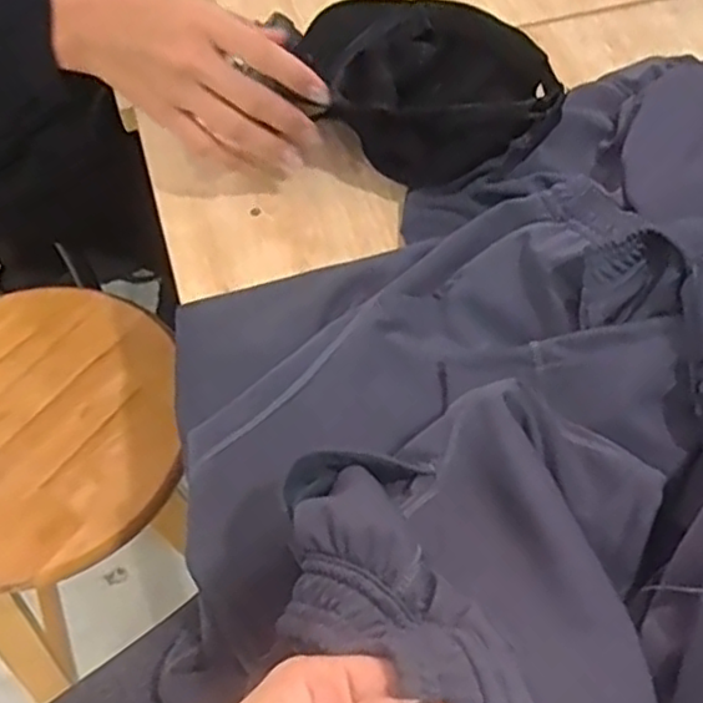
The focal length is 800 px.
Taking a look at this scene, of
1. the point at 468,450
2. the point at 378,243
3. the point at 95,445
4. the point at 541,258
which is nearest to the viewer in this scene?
the point at 468,450

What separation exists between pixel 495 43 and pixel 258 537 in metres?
0.456

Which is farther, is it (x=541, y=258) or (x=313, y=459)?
(x=541, y=258)

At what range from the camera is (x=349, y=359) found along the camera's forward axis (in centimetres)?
53.0

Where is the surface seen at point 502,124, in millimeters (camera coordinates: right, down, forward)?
(112, -168, 575)

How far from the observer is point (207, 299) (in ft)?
1.916

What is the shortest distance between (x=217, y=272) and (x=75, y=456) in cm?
22.4

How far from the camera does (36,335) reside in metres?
0.769

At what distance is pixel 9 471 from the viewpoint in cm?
70.0

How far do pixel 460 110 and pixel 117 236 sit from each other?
78.1 centimetres

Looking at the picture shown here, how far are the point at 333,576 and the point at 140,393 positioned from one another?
0.433 meters

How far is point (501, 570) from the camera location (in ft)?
1.268

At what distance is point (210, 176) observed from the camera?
0.649 metres

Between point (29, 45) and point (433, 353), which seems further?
point (29, 45)

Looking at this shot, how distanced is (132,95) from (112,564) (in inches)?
34.37

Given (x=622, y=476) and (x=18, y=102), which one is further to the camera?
(x=18, y=102)

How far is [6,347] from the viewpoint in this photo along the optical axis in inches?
30.11

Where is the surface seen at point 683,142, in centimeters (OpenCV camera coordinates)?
(23.6, -14.8, 54.3)

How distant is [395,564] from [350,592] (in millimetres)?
22

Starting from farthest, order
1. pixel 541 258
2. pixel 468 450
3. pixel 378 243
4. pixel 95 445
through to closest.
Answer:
pixel 95 445
pixel 378 243
pixel 541 258
pixel 468 450

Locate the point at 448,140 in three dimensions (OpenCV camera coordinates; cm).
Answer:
(7.4, -16.0, 59.2)

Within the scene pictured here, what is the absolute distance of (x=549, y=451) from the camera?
43.5 cm

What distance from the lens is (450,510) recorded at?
0.413 metres
